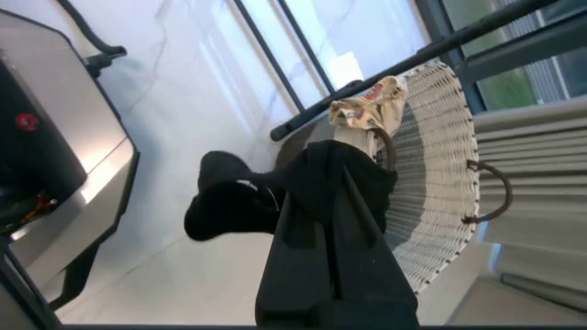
i need the depth for the spot at pixel (559, 43)
(in metres)
0.979
Calculate the distance from the spot at pixel (214, 145) to the spot at pixel (138, 40). (in metres)
0.367
How much is the distance from the spot at pixel (559, 43) to the spot at pixel (571, 66), in metres?
0.178
Report the depth difference of the spot at pixel (571, 66) with respect to the spot at pixel (214, 145). (in metres)
0.155
Depth-wise, which is further back, the spot at pixel (5, 148) or the spot at pixel (475, 308)?
spot at pixel (475, 308)
Is the spot at pixel (138, 40) farther from the camera than the spot at pixel (460, 14), or is it the other way around?
spot at pixel (460, 14)
